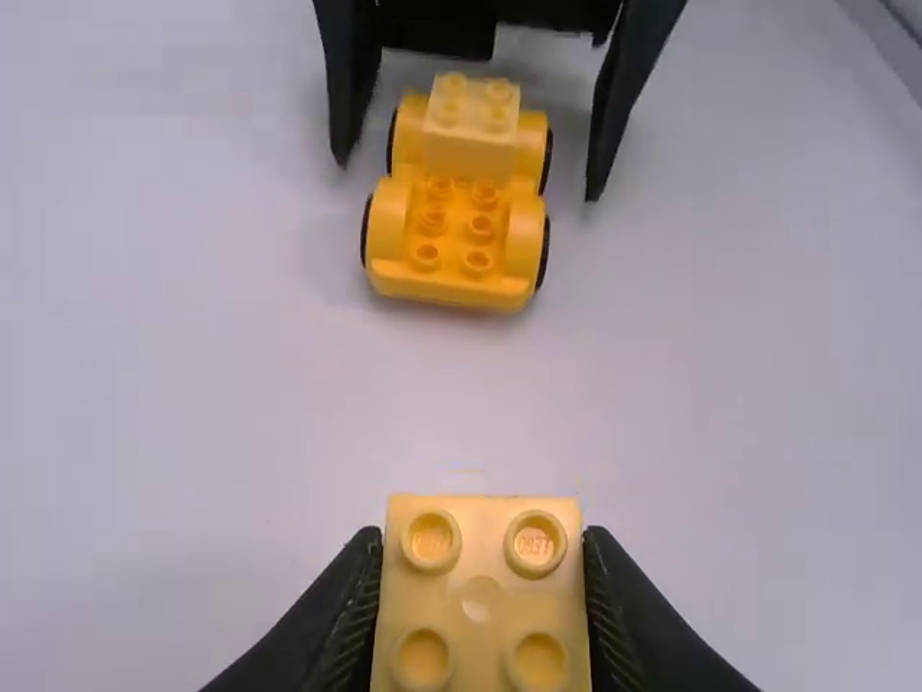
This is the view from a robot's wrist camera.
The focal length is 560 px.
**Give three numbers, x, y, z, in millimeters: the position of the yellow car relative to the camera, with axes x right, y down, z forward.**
-6, -42, 190

